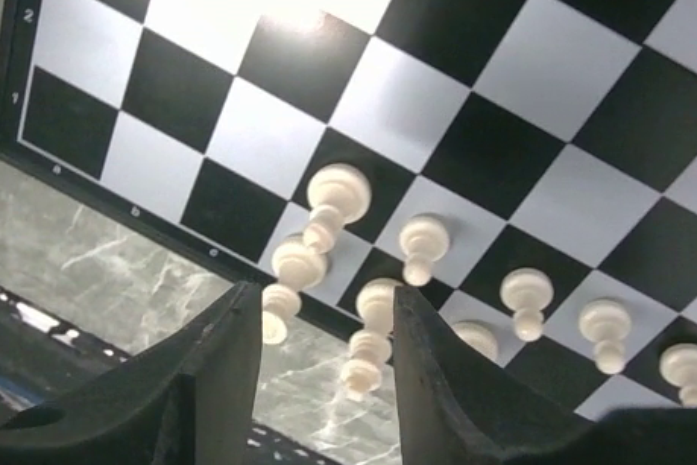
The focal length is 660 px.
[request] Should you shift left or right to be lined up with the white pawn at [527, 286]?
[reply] Right
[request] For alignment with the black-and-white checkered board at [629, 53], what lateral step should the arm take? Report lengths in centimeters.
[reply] 7.9 centimetres to the right
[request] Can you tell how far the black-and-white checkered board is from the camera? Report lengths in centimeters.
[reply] 17.1 centimetres
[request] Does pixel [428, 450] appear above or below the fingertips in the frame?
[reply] Below
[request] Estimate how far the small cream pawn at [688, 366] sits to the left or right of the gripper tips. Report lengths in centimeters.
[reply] 11.4 centimetres to the right
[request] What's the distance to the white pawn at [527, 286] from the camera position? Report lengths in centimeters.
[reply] 20.7 centimetres
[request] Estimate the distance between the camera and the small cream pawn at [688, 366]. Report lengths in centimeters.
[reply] 21.0 centimetres
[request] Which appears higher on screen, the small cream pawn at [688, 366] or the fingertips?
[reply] The fingertips
